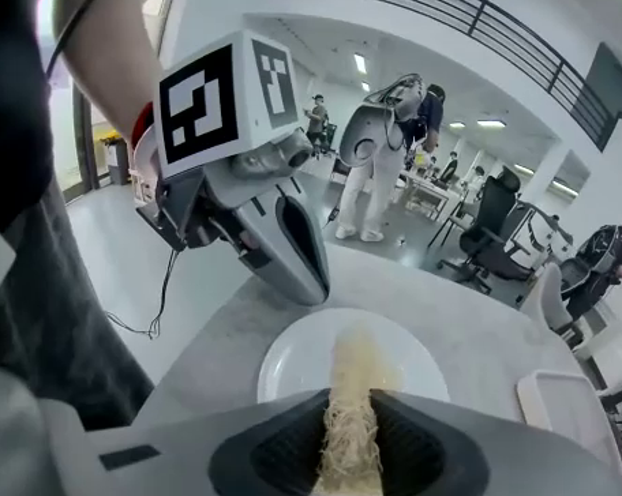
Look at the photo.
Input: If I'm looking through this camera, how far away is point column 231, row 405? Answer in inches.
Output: 4.5 inches
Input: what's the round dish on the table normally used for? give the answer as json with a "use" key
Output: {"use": "serving or holding food"}
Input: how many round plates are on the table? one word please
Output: one
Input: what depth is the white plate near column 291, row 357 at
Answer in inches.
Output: 5.8 inches
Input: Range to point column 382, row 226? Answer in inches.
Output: 90.8 inches
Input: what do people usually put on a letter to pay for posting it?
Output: a postage stamp
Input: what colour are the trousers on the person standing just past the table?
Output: the trousers are white.
